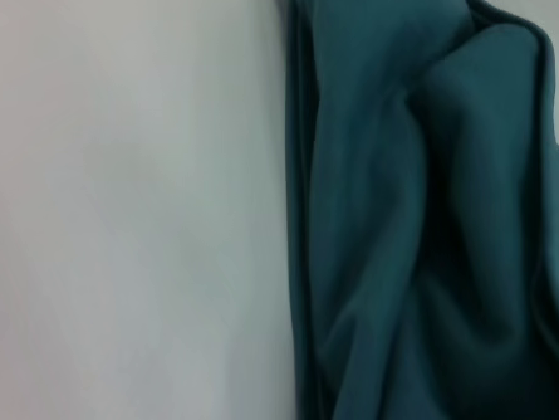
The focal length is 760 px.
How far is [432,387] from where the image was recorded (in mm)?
198

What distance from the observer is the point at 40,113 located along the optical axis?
0.181 meters

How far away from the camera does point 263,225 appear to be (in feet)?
0.727

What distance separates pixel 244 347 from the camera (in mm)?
194

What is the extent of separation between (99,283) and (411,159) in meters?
0.113

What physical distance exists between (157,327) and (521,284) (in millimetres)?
99

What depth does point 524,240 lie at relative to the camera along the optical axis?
215mm

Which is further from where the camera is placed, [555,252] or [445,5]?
[445,5]

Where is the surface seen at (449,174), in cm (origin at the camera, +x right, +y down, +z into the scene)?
(5.3, -1.1, 23.8)

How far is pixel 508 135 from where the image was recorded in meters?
0.236

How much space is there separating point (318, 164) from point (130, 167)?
66 millimetres

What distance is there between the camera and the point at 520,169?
0.230 m

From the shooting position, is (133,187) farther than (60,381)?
Yes

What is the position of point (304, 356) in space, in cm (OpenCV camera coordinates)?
(0.7, 4.0, 20.9)

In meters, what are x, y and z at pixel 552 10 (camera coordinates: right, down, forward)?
(0.221, -0.162, 0.625)

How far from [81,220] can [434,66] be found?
13.5cm

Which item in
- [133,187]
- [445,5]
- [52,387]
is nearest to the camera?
[52,387]

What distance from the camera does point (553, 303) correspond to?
199 millimetres

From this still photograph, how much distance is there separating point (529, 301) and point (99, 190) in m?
0.115

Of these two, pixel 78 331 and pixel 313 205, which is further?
pixel 313 205

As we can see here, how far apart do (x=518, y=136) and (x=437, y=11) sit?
6.3 cm

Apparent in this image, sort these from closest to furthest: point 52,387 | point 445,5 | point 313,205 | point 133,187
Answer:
1. point 52,387
2. point 133,187
3. point 313,205
4. point 445,5

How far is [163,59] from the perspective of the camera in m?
0.223
